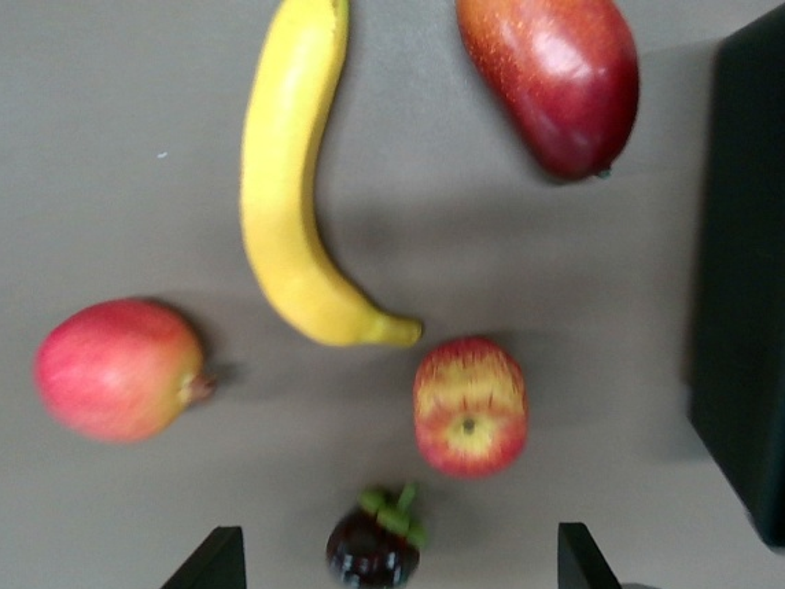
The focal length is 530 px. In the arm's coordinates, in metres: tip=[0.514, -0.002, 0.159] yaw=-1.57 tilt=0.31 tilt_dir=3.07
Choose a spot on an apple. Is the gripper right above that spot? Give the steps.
Apple: pixel (468, 390)
Spot straight below the gripper: (426, 328)
Error right in the image: about 0.024 m
Error up in the image: about -0.013 m
Image right, in the arm's axes = (cos(yaw), sin(yaw)) = (cos(-1.57), sin(-1.57)) = (0.001, -1.000)
Image up, in the arm's axes = (-sin(yaw), cos(yaw)) = (1.000, 0.001)
Move = error right * image right + error up * image up = 0.024 * (0.001, -1.000) + (-0.013) * (1.000, 0.001) = (-0.013, -0.024) m
Goal = tip + move = (0.514, -0.002) + (-0.013, -0.024) = (0.501, -0.026) m
Length of the move = sqrt((-0.013)^2 + (-0.024)^2) = 0.027 m
Lined up (within 0.02 m)? 0.027 >= 0.02, so no
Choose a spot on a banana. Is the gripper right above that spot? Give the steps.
Banana: pixel (301, 282)
Spot straight below the gripper: (426, 328)
Error right in the image: about -0.064 m
Error up in the image: about 0.040 m
Image right, in the arm's axes = (cos(yaw), sin(yaw)) = (cos(-1.57), sin(-1.57)) = (0.001, -1.000)
Image up, in the arm's axes = (-sin(yaw), cos(yaw)) = (1.000, 0.001)
Move = error right * image right + error up * image up = -0.064 * (0.001, -1.000) + 0.040 * (1.000, 0.001) = (0.040, 0.064) m
Goal = tip + move = (0.514, -0.002) + (0.040, 0.064) = (0.554, 0.062) m
Length of the move = sqrt(0.040^2 + 0.064^2) = 0.075 m
Lined up (within 0.02 m)? 0.075 >= 0.02, so no
